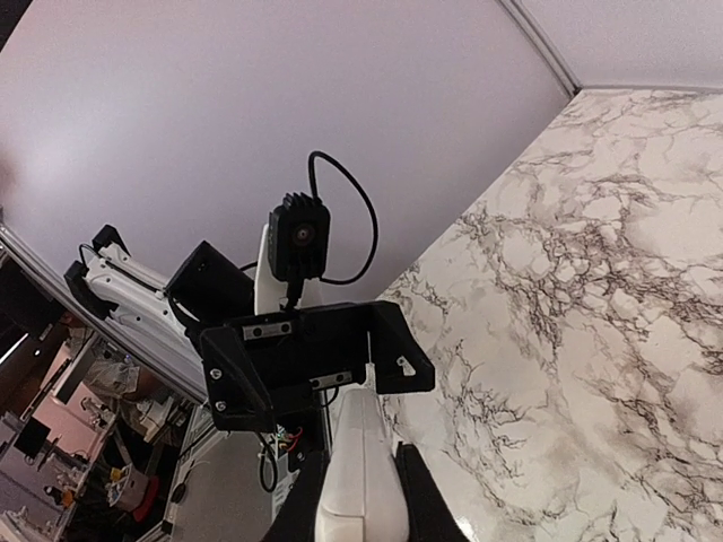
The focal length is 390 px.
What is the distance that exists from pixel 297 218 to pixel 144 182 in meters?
0.534

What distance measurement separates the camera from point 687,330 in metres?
0.228

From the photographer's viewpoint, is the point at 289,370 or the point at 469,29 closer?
the point at 289,370

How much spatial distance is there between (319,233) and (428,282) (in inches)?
14.78

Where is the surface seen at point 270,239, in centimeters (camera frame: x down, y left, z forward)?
(-1.8, 5.2, 24.3)

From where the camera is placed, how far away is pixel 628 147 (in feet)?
1.341

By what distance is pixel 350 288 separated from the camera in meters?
0.745

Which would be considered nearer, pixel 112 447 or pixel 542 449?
pixel 542 449

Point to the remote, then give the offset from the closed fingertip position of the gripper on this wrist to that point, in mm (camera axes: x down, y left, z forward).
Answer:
[359, 469], offset (-8, 1, -18)

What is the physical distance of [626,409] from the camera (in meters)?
0.236

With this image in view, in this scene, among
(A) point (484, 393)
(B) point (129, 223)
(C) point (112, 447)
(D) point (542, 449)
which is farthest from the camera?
(C) point (112, 447)

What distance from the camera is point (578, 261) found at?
0.377 m

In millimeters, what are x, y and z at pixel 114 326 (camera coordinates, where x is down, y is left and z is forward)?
(125, 508, 720)

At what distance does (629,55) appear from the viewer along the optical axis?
0.449m

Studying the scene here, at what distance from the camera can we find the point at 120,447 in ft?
9.439

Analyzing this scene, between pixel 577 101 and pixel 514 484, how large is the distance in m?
0.640

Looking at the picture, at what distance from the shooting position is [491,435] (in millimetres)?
324

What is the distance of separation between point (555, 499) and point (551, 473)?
23 millimetres
